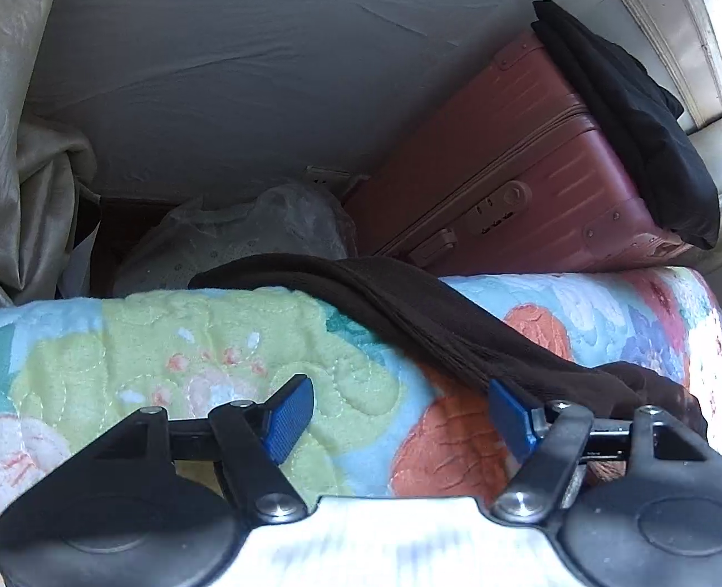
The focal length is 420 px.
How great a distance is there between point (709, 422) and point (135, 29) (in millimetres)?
888

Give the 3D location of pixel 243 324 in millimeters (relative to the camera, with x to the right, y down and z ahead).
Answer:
(-47, 13, 163)

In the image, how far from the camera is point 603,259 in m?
0.34

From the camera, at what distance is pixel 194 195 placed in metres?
0.58

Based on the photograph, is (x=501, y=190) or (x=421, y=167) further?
(x=421, y=167)

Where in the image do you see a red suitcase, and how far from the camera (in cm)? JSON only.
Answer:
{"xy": [507, 188], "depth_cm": 38.8}

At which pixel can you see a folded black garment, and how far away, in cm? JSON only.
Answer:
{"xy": [636, 121], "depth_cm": 29.3}

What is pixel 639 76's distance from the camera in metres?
0.36

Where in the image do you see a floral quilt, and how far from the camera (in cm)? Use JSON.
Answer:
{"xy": [181, 342], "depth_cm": 14.3}

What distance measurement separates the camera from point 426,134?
492 mm

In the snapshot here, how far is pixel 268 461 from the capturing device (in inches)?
3.01

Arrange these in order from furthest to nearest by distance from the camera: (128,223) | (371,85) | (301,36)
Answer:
1. (128,223)
2. (371,85)
3. (301,36)

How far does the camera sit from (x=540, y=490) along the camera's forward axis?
0.201 ft

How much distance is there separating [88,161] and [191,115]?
0.463 ft

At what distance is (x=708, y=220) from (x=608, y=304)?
19.9cm

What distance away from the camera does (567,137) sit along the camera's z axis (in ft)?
1.12

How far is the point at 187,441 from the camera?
3.67 inches

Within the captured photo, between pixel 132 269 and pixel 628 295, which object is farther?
pixel 132 269

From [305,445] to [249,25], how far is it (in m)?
0.40

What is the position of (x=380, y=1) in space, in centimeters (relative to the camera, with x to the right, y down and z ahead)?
(1.4, -30.7, 36.1)
